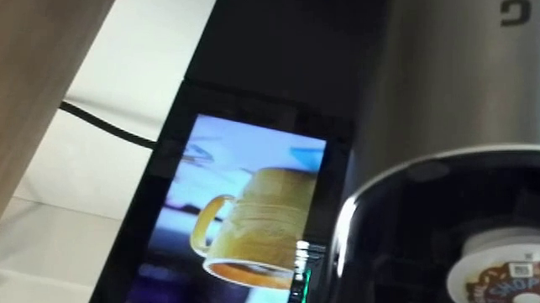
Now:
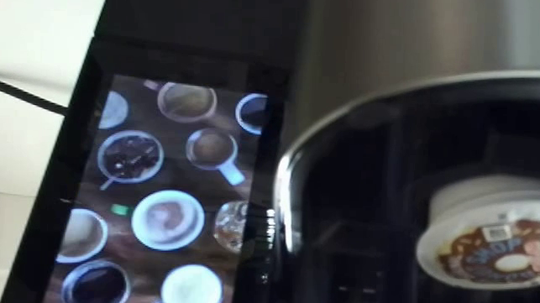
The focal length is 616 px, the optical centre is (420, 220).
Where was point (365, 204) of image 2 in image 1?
[409, 243]
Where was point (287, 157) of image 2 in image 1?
[351, 199]
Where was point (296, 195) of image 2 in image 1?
[353, 231]
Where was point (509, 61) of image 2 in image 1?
[539, 137]
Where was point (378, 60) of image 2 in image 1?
[435, 127]
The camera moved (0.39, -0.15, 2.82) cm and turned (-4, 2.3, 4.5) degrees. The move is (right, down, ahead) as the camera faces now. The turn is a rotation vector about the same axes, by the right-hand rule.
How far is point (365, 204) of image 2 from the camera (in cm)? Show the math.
Match in image 1: (409, 243)
Lens distortion: small
Without the rotation = (409, 243) rotated by (4, -2.3, -4.5) degrees = (384, 202)
Parallax in x = 384 - 365 = 19 px
Pixels from centre = 384 - 420 = -36 px
Depth = (focal length * move right - pixels from centre * move ahead) / parallax = (616 * 0.39 - (-36) * 2.82) / 19 = (240.24 - (-101.52)) / 19 = 341.76 / 19 = 18.0 cm
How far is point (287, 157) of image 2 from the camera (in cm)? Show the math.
Match in image 1: (351, 199)
Lens distortion: small
Without the rotation = (351, 199) rotated by (4, -2.3, -4.5) degrees = (322, 162)
Parallax in x = 322 - 287 = 35 px
Pixels from centre = 322 - 420 = -98 px
Depth = (focal length * move right - pixels from centre * move ahead) / parallax = (616 * 0.39 - (-98) * 2.82) / 35 = (240.24 - (-276.36)) / 35 = 516.6 / 35 = 14.8 cm
